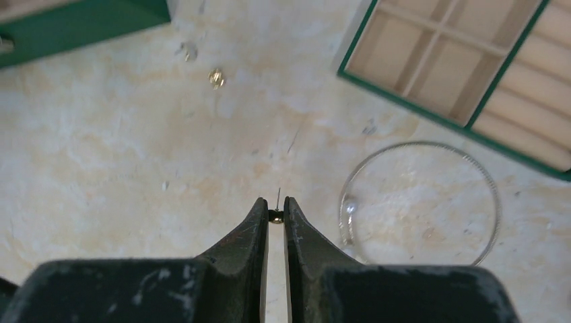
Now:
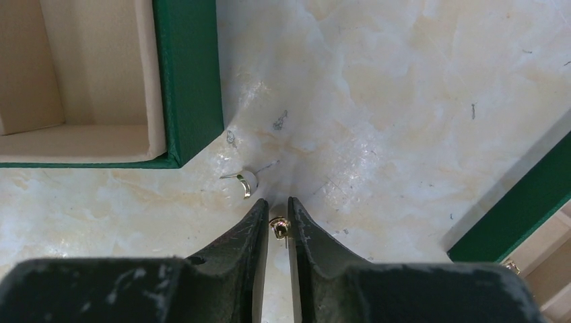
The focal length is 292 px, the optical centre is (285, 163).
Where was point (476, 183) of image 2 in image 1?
[341, 16]
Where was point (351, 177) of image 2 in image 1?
[253, 33]
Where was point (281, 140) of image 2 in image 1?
[205, 19]
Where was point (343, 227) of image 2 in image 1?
[257, 72]
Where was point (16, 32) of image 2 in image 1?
out of view
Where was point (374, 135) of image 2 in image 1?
[260, 0]
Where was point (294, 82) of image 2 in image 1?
out of view
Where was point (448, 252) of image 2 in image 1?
[338, 76]
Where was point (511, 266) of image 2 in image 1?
[388, 74]
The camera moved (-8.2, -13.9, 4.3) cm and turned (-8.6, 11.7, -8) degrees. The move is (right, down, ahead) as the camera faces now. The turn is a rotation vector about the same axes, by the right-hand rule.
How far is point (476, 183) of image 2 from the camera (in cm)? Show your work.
Match in image 1: (341, 16)
Lens distortion: small
Without the rotation = (341, 16) rotated by (8.6, -11.7, 8) degrees = (307, -33)
Disparity in y = -33 − 183 = -216 px
Pixels from centre = -33 − 163 = -196 px
Depth = (focal length × move down − pixels from centre × move ahead) ÷ disparity = (292 × (-13.9) − (-196) × 4.3) ÷ (-216) = (-4058.8 − (-842.8)) ÷ (-216) = -3216 ÷ (-216) = 14.9 cm
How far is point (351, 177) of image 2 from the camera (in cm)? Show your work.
Match in image 1: (253, 33)
Lens distortion: small
Without the rotation = (253, 33) rotated by (8.6, -11.7, 8) degrees = (209, -39)
Disparity in y = -39 − 177 = -216 px
Pixels from centre = -39 − 163 = -202 px
Depth = (focal length × move down − pixels from centre × move ahead) ÷ disparity = (292 × (-13.9) − (-202) × 4.3) ÷ (-216) = (-4058.8 − (-868.6)) ÷ (-216) = -3190.2 ÷ (-216) = 14.8 cm
